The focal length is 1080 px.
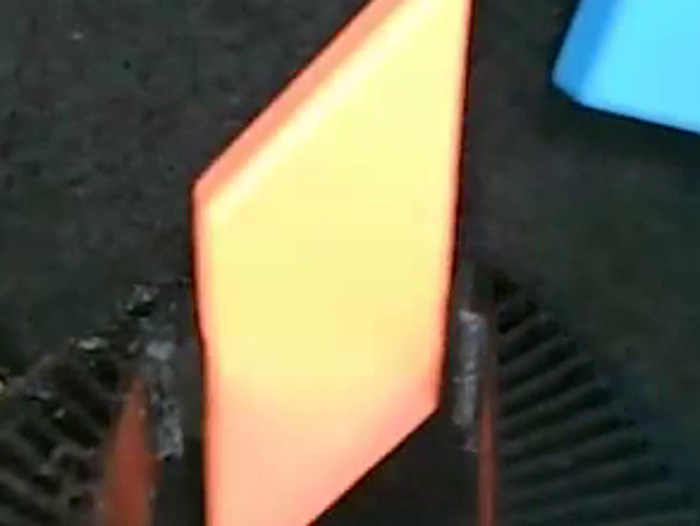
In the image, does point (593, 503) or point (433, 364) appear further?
point (433, 364)

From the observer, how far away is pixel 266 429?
12.2 cm

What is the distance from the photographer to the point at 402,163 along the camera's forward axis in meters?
0.111

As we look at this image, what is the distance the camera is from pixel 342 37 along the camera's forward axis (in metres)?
0.110

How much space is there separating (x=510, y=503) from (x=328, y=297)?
31 millimetres

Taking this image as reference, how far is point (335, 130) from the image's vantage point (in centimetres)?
10.8

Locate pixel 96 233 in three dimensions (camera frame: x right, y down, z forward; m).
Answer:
(-0.027, -0.003, 0.114)

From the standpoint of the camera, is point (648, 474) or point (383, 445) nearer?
point (648, 474)

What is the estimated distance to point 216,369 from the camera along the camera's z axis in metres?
0.117

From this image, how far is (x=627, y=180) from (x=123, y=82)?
0.058m

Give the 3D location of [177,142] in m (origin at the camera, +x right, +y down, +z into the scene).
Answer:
(-0.018, -0.013, 0.112)

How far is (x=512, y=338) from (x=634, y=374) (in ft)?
0.106

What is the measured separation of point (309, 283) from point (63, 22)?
0.037m

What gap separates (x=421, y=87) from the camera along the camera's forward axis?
0.108m

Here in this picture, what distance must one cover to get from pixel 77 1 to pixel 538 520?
0.064 metres

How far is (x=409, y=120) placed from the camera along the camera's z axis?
0.359 feet

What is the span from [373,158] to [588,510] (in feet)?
0.128

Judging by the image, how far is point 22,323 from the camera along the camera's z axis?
0.384 feet

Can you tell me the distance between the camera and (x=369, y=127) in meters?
0.109

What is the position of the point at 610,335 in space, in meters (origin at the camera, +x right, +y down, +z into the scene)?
(0.031, 0.009, 0.134)

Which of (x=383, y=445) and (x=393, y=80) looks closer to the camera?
(x=393, y=80)
